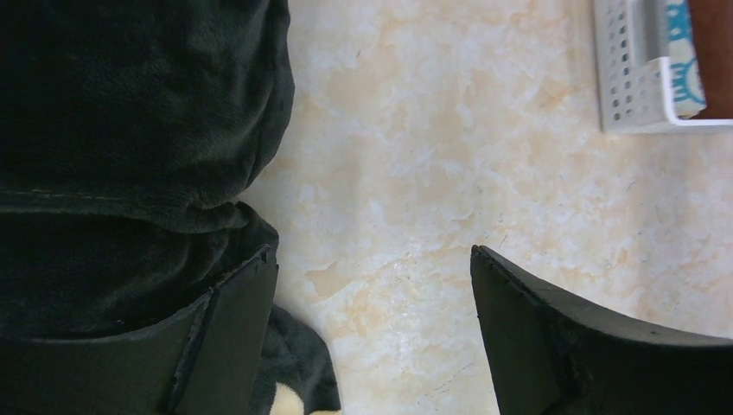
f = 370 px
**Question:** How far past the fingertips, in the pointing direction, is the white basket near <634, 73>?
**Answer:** Approximately 269 mm

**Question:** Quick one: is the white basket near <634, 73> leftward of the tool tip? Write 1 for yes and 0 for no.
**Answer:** 0

